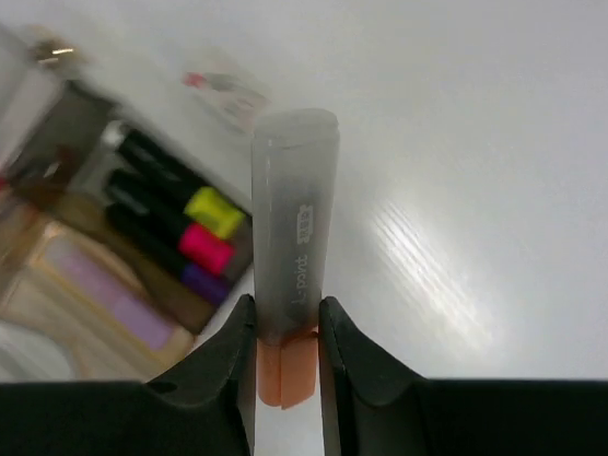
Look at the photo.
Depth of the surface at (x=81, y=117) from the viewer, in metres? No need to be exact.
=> 0.31
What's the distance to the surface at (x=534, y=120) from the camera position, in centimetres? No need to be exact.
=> 28
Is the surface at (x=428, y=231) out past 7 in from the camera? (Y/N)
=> Y.
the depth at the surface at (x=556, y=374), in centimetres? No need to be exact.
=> 29
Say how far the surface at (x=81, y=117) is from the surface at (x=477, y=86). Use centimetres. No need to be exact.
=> 27
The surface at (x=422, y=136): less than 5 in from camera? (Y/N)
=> N.
